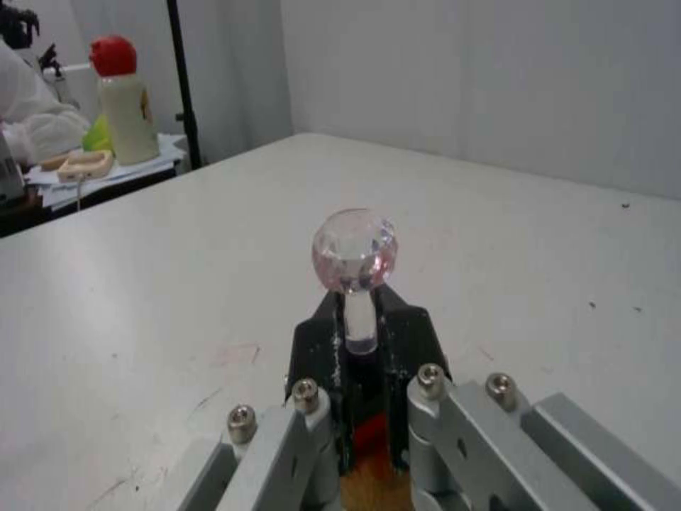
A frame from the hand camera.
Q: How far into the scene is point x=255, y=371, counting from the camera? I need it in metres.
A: 0.200 m.
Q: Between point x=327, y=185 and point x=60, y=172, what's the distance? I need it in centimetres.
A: 57.3 cm.
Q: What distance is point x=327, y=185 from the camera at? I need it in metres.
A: 0.408 m.
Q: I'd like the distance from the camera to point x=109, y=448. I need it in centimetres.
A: 16.8 cm.
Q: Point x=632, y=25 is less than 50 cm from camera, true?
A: Yep.
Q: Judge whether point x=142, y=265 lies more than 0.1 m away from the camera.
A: Yep.
